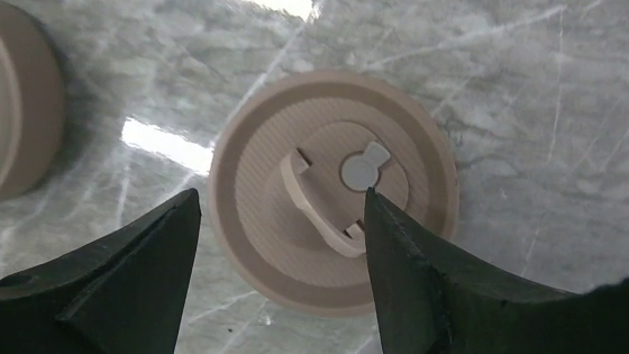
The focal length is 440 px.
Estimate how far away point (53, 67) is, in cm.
22.2
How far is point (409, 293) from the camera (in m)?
0.086
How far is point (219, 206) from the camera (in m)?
0.215
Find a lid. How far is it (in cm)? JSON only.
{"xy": [264, 166], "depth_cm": 21.1}
